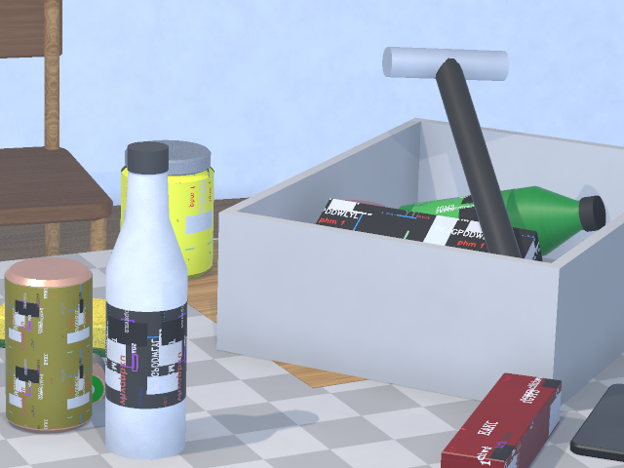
Euclidean pixel (423,208)–the hammer seen at (464,125): 0.10 metres.
depth at pixel (228,242): 1.93 metres.
camera-to-bottle seen at (146,318) distance: 1.69 metres.
distance the box seen at (507,425) to the bottle seen at (146,318): 0.28 metres.
